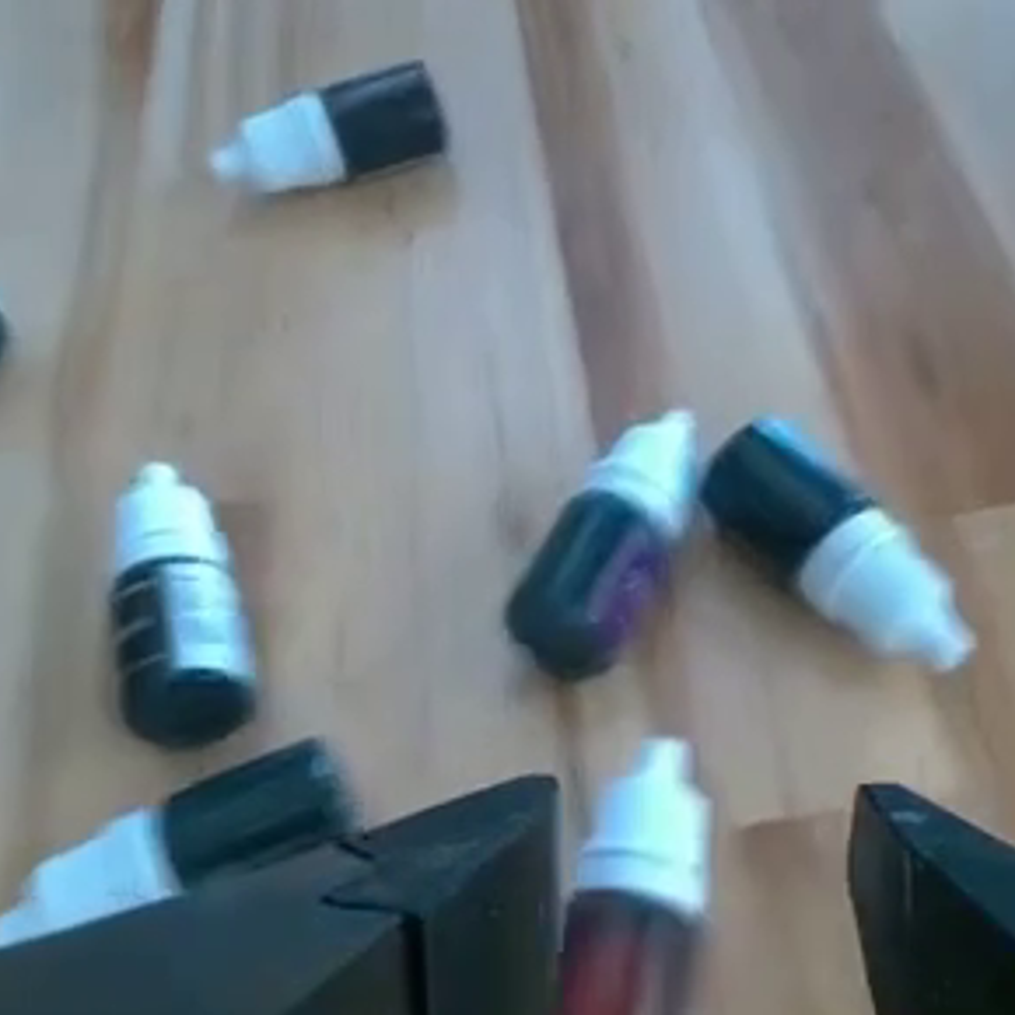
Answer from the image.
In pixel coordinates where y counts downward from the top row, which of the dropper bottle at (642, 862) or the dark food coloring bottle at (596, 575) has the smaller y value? The dark food coloring bottle.
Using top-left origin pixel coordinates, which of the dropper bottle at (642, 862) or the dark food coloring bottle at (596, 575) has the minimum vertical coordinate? The dark food coloring bottle.
